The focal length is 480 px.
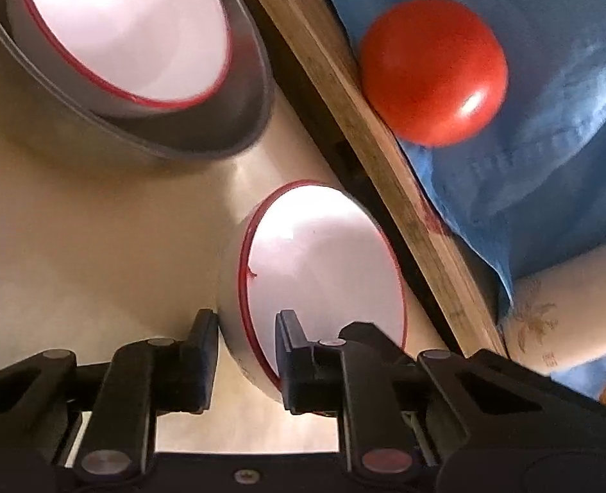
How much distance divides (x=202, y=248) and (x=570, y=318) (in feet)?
0.708

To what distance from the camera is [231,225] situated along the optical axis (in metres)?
0.202

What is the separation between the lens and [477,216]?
0.920 ft

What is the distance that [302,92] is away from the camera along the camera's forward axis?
9.28 inches

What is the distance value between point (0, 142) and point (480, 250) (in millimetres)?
228

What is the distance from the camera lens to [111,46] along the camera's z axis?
150 mm

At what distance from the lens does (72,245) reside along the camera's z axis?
5.26 inches

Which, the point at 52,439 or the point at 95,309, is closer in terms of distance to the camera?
the point at 52,439

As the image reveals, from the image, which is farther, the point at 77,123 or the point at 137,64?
the point at 137,64

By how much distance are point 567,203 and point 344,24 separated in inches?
7.13

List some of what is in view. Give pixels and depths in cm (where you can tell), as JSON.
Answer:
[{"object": "red ball-like fruit", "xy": [435, 71], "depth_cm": 19.0}, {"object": "grey metal bowl", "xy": [5, 87]}]

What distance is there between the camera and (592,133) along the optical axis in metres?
0.239

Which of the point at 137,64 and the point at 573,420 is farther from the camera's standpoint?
the point at 137,64

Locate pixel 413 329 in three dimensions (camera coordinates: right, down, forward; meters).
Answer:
(0.063, 0.047, 0.262)

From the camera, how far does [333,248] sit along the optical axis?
0.190 metres

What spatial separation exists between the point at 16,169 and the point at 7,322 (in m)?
0.048

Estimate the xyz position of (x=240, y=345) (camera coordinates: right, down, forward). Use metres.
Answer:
(-0.018, 0.030, 0.142)

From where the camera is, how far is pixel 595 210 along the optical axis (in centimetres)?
27.1
